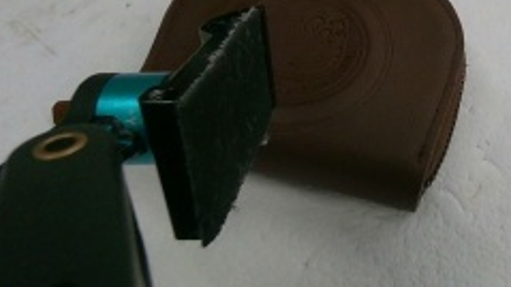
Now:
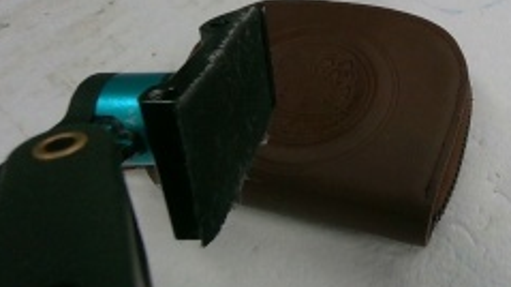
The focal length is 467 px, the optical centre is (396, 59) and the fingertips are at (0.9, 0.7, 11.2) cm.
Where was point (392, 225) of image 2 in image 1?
[381, 191]
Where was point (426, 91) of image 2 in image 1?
[421, 54]
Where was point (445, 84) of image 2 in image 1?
[440, 49]
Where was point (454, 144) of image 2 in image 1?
[447, 110]
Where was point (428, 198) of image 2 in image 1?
[421, 163]
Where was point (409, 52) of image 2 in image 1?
[404, 14]
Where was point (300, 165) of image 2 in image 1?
[288, 126]
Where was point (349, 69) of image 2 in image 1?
[341, 29]
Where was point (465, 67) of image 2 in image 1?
[460, 32]
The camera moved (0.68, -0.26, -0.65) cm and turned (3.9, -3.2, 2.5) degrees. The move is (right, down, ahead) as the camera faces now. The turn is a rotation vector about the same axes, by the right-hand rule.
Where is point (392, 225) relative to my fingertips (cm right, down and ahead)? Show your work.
Same point in image 1: (381, 191)
Lens distortion: small
Corrected for the turn = (381, 191) rotated by (-3.9, 3.2, -2.5) degrees = (414, 226)
Parallax in x = 414 - 392 = 22 px
Pixels from centre = 414 - 396 = 18 px
Depth = (focal length * move right - pixels from centre * move ahead) / parallax = (467 * 0.68 - 18 * (-0.65)) / 22 = (317.56 - (-11.7)) / 22 = 329.26 / 22 = 15.0 cm
Right of the camera = (x - centre x) * depth / focal length = (392 - 396) * 15.0 / 467 = -0.1 cm
Down from the camera = (y - centre y) * depth / focal length = (225 - 59) * 15.0 / 467 = 5.3 cm
Offset = (right, down, depth) - fingertips = (-0.1, 5.3, 15.0) - (0.9, 0.7, 11.2) = (-1.0, 4.6, 3.8) cm
Would the fingertips close on that exact spot? no
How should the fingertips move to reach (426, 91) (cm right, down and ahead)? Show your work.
Same point in image 1: (421, 54)
Lens distortion: small
Corrected for the turn = (421, 54) rotated by (-3.9, 3.2, -2.5) degrees = (448, 84)
Parallax in x = 448 - 426 = 22 px
Pixels from centre = 448 - 396 = 52 px
Depth = (focal length * move right - pixels from centre * move ahead) / parallax = (467 * 0.68 - 52 * (-0.65)) / 22 = (317.56 - (-33.8)) / 22 = 351.36 / 22 = 16.0 cm
Right of the camera = (x - centre x) * depth / focal length = (426 - 396) * 16.0 / 467 = 1.0 cm
Down from the camera = (y - centre y) * depth / focal length = (91 - 59) * 16.0 / 467 = 1.1 cm
Offset = (right, down, depth) - fingertips = (1.0, 1.1, 16.0) - (0.9, 0.7, 11.2) = (0.1, 0.4, 4.8) cm
Would the fingertips close on that exact spot? no
